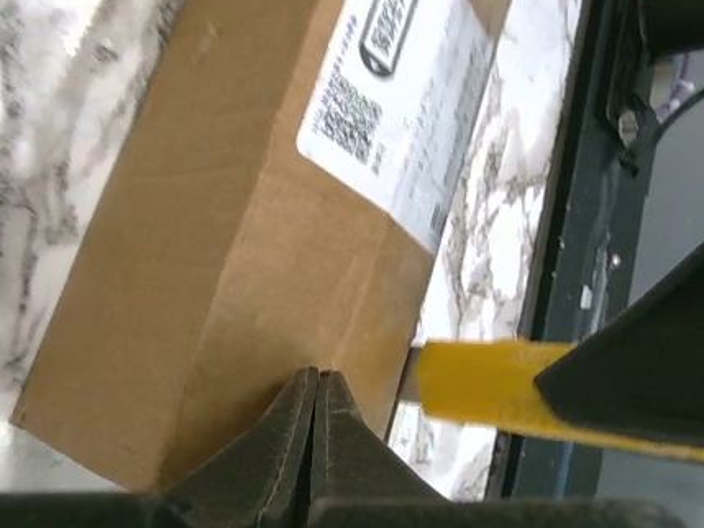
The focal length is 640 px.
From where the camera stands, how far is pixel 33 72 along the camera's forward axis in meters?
0.178

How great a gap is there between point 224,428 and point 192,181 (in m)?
0.063

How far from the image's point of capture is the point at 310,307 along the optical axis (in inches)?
5.93

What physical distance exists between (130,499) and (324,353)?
12.1 centimetres

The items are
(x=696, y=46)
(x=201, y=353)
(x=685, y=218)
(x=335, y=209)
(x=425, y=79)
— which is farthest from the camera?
(x=685, y=218)

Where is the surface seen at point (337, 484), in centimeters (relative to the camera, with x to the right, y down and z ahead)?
(-0.2, 2.8, 8.1)

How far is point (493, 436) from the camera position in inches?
14.46

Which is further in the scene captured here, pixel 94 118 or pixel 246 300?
pixel 94 118

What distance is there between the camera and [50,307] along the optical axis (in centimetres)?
18.2

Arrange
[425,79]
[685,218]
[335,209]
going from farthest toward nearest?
[685,218] > [425,79] > [335,209]

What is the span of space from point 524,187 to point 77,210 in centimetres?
26.9

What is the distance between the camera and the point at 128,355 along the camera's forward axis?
0.146 meters

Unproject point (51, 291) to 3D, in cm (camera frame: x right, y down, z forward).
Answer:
(-8.6, 0.8, 18.2)

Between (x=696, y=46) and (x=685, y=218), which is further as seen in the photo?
(x=685, y=218)

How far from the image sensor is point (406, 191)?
0.175 meters

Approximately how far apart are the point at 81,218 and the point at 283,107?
78 millimetres

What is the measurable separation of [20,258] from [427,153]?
0.381ft

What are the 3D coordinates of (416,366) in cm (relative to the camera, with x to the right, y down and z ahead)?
(1.8, 2.9, 17.9)

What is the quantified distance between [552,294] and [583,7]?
19.2 centimetres

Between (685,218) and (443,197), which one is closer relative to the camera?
(443,197)

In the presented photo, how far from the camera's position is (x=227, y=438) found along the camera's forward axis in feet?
0.436

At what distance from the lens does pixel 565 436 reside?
15.1cm

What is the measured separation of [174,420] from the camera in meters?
0.126
